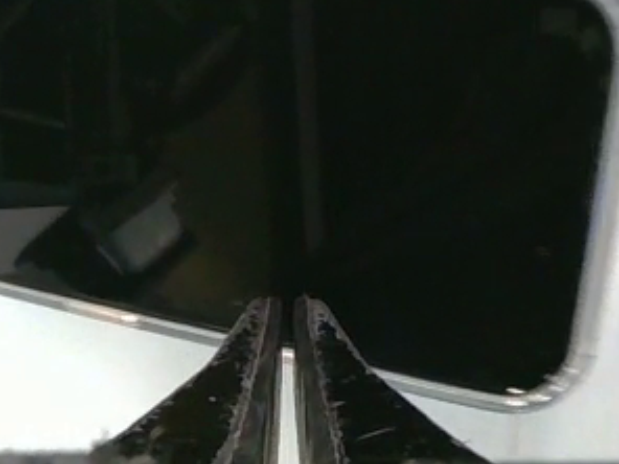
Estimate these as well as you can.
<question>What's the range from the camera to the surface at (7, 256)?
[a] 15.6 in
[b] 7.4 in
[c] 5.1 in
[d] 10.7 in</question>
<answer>[b] 7.4 in</answer>
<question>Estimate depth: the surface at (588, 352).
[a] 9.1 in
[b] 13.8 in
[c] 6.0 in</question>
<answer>[c] 6.0 in</answer>
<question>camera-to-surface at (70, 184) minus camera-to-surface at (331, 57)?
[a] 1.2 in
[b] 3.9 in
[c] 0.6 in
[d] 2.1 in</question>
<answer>[a] 1.2 in</answer>
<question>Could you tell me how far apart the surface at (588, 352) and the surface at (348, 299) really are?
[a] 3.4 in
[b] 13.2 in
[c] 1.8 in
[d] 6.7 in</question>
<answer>[c] 1.8 in</answer>
